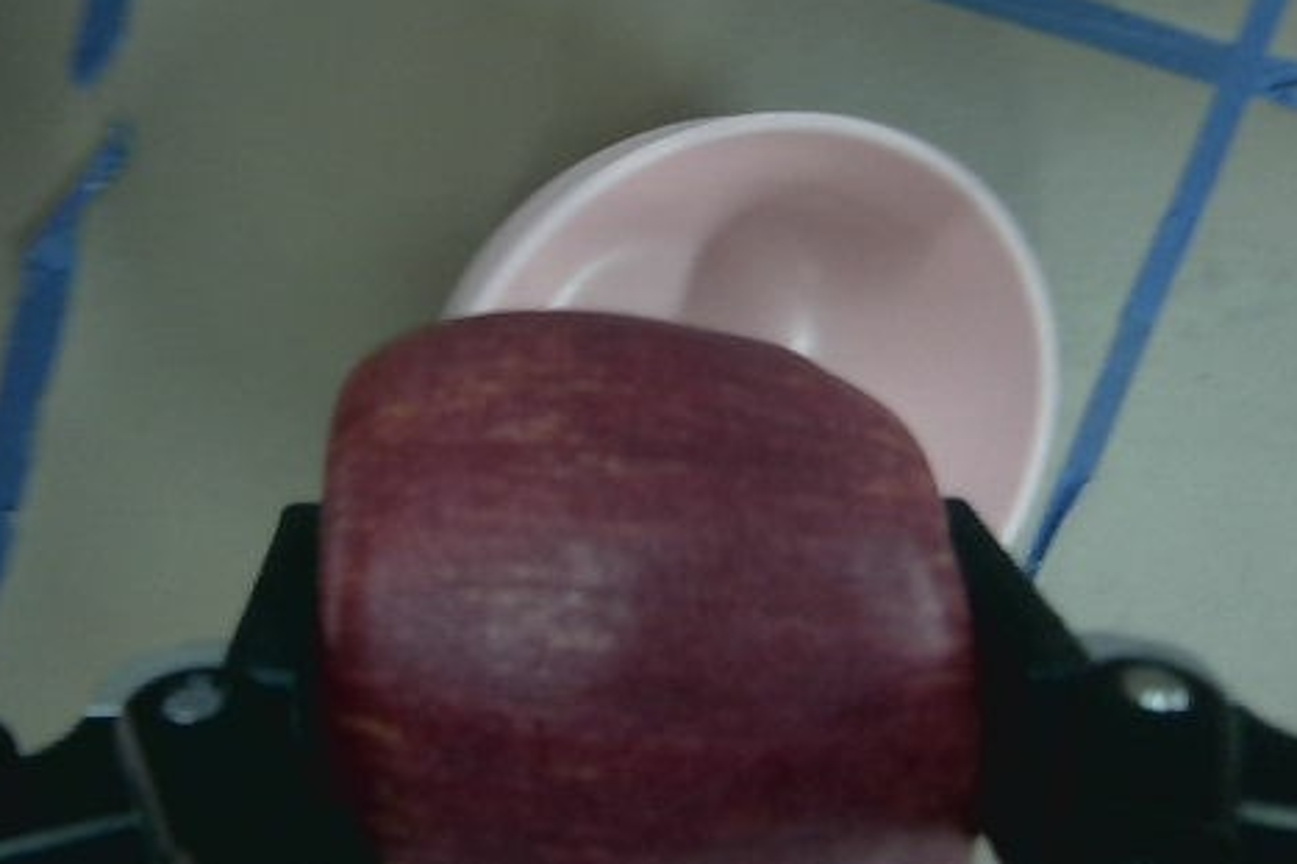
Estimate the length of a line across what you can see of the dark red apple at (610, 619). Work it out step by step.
Physical size ≈ 6.3 cm
Opposite edges: (323, 619), (965, 619)
Size in pixels = 965 − 323 = 642 px
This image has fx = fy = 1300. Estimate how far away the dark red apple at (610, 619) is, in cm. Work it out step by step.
Depth = focal length × physical size / size in pixels = 1300 × 6.3 / 642 = 12.8 cm
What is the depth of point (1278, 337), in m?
0.323
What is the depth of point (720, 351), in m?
0.163
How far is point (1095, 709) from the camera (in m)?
0.106
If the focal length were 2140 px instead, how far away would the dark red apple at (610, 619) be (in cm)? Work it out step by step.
Depth = focal length × physical size / size in pixels = 2140 × 6.3 / 642 = 21.0 cm
